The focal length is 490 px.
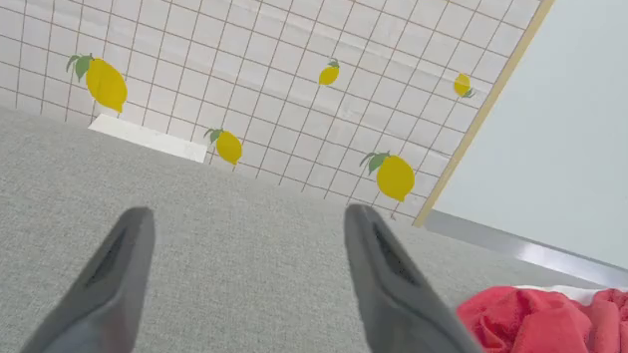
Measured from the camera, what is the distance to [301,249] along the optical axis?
1.170 feet

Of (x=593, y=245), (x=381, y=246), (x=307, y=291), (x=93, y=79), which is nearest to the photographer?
(x=381, y=246)

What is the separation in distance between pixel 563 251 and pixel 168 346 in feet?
4.430

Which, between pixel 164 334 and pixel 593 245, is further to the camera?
pixel 593 245

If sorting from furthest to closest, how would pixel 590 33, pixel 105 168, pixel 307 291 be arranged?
pixel 590 33 → pixel 105 168 → pixel 307 291

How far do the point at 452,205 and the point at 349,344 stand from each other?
1038 millimetres

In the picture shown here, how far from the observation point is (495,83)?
92.7 centimetres

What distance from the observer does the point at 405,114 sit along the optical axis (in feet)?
3.084

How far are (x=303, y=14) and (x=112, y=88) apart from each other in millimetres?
371

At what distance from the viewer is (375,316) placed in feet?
0.283

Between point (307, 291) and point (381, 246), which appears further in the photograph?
point (307, 291)

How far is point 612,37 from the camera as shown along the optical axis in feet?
3.651

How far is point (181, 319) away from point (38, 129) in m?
0.230

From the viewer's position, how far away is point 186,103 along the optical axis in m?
0.890

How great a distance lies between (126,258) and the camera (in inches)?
3.40

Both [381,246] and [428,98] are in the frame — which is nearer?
[381,246]

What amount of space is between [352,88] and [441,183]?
0.890ft

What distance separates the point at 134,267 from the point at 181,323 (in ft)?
0.581

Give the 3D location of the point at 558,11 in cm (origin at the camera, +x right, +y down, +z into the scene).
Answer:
(48.6, -33.3, 107.2)

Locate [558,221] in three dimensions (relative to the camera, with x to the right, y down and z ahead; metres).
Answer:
(0.603, 0.113, 1.326)

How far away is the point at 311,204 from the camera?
0.443 meters

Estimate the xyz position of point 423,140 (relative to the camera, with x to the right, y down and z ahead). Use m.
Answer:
(0.200, -0.070, 0.966)

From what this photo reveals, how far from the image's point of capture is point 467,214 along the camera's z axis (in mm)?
1292
